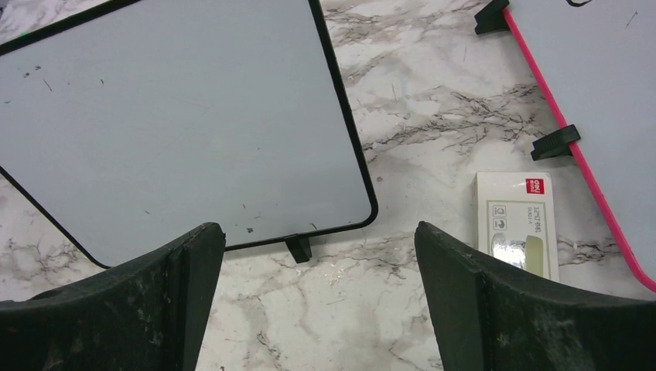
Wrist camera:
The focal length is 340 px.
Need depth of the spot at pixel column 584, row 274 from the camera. 25.7cm
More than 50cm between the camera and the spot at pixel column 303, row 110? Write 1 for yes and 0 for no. 0
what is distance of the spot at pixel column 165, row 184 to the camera 27.6cm
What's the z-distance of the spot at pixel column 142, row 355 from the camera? 8.6cm
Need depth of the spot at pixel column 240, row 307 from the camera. 32.1cm
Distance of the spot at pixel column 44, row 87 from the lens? 23.2cm
